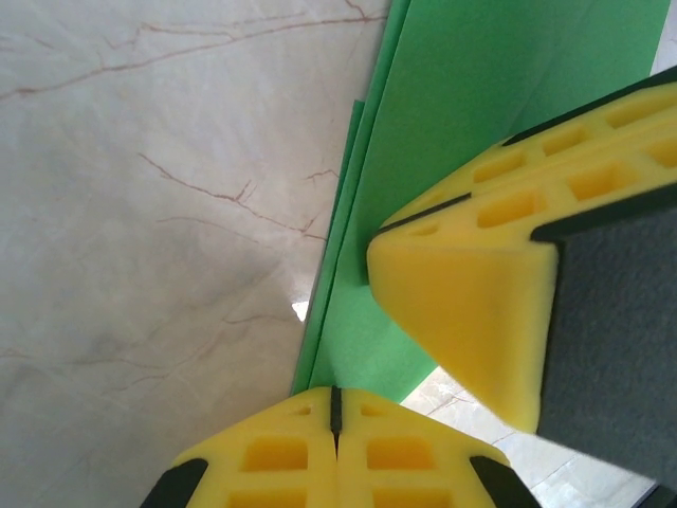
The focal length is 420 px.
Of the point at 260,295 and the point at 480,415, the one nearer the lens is the point at 260,295.
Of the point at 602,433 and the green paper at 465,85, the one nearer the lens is the point at 602,433.
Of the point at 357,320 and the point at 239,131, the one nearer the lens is the point at 239,131.
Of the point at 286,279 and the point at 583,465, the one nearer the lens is the point at 286,279.
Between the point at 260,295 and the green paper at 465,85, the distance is 6.2 cm.
